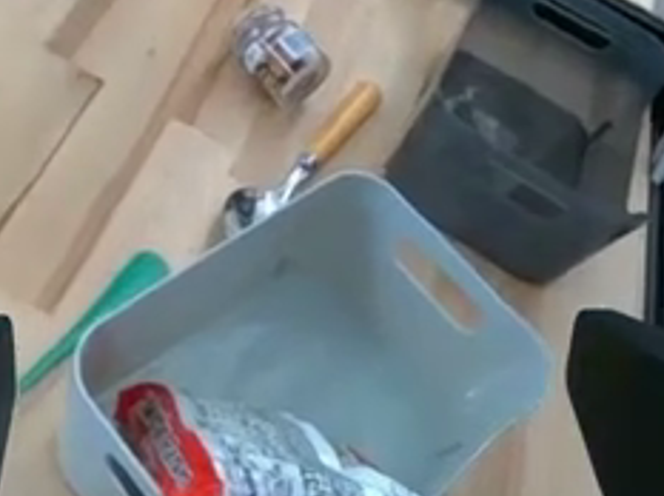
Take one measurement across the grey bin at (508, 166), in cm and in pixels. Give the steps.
Physical size ≈ 14.1 cm
Opposite edges: (443, 74), (631, 176)
Apparent size = √((631 - 443)² + (176 - 74)²) = 214 px
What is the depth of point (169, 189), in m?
0.507
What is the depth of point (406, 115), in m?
0.611
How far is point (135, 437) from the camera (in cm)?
36.5
